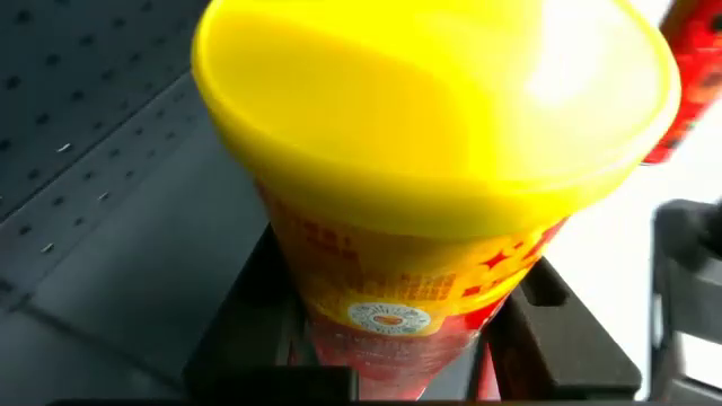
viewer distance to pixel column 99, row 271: 26.6 cm.
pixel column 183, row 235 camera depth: 28.9 cm.
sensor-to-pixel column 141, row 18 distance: 28.4 cm.
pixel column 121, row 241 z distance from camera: 28.3 cm.
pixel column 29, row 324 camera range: 24.3 cm.
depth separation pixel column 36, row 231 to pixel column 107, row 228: 4.0 cm.
